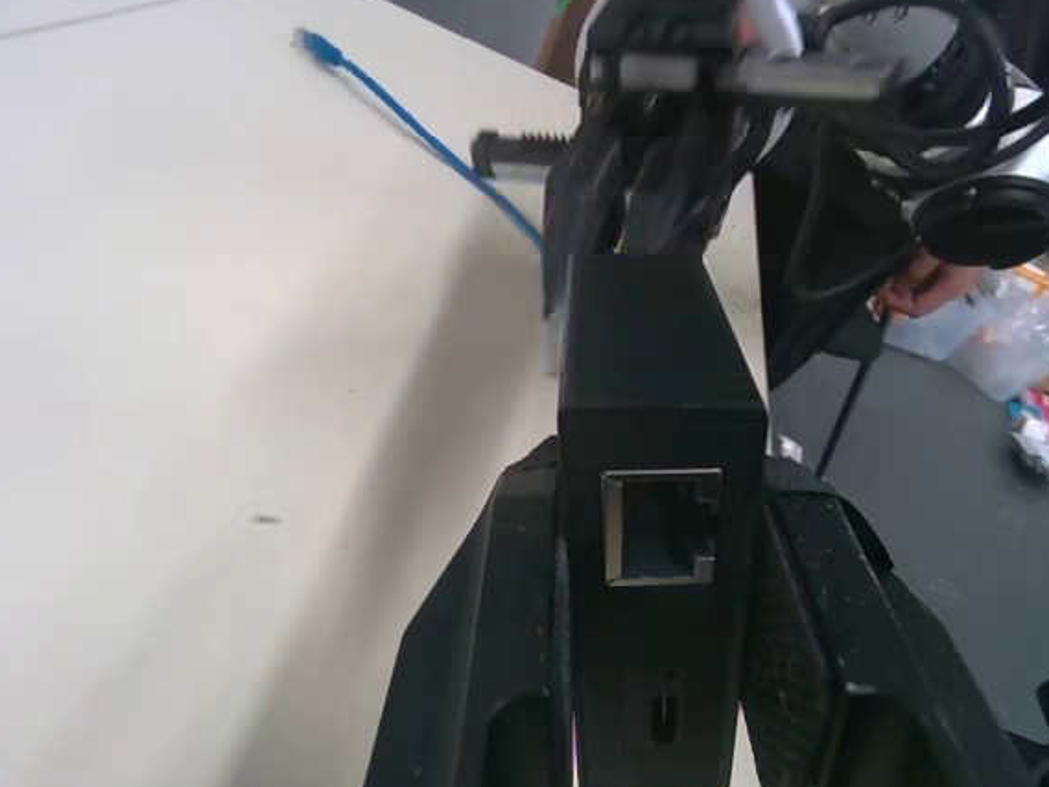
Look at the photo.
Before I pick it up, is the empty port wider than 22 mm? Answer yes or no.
No.
